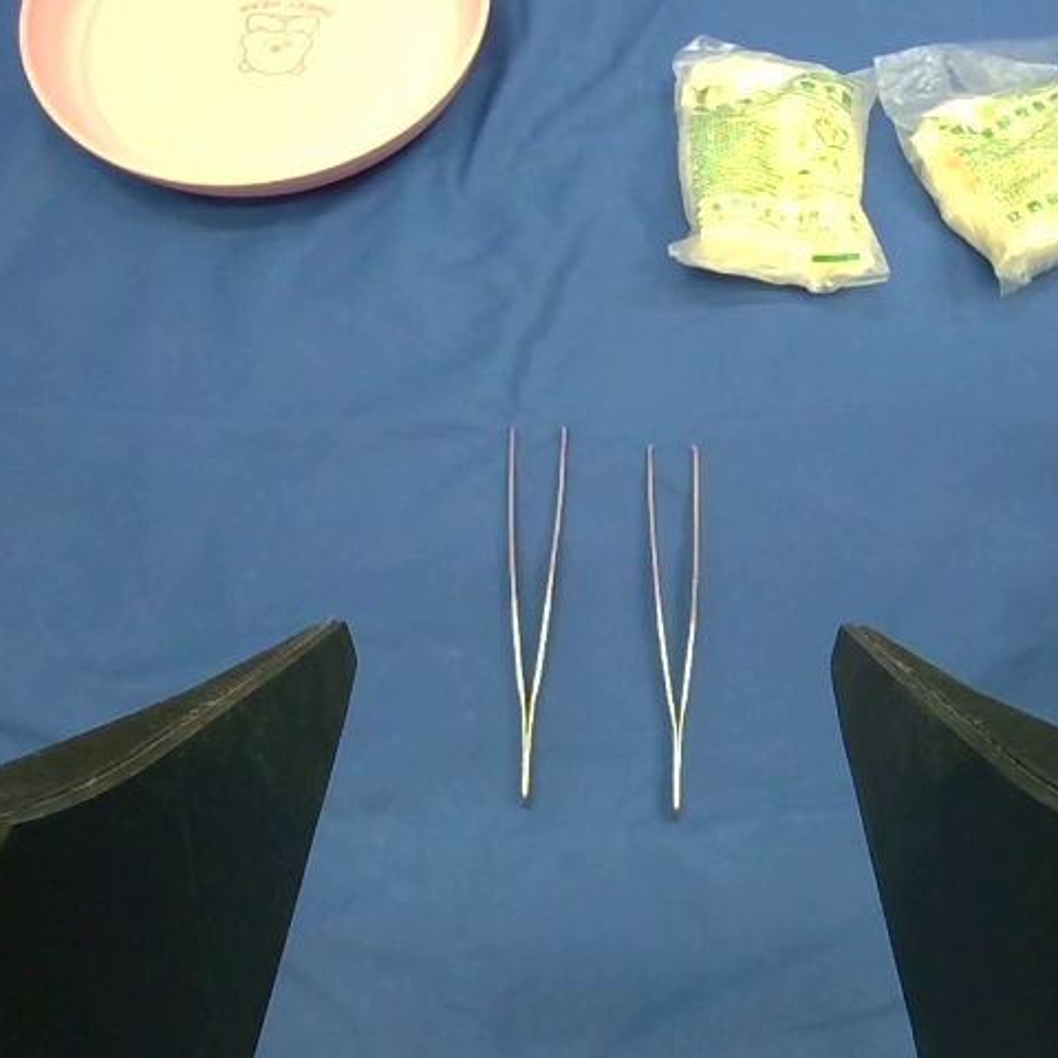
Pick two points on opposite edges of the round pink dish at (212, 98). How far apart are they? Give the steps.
True span ≈ 17.5 cm
Edges: (38, 98), (450, 98)
Span in the image = 450 - 38 = 412 px
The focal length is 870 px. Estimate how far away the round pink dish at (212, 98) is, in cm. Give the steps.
Depth = focal length × true span / span in the image = 870 × 17.5 / 412 = 37.0 cm
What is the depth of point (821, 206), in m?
0.336
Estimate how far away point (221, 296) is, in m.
0.352
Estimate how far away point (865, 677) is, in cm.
13.3
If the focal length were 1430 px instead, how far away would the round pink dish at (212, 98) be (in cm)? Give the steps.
Depth = focal length × true span / span in the image = 1430 × 17.5 / 412 = 60.7 cm
